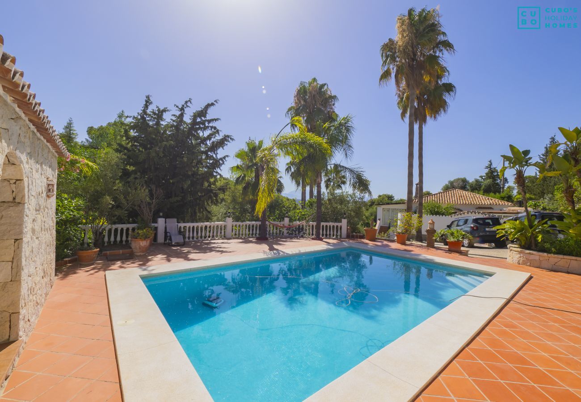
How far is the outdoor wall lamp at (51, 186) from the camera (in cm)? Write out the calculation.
Endpoints: (50, 178), (49, 197)
True span ≈ 30.7 cm
Span in pixels = sqrt((50 - 49)^2 + (197 - 178)^2) = 19 px
Focal length ≈ 240 px
Distance = focal length * true span / span in pixels = 240 * 30.7 / 19 = 387.8 cm
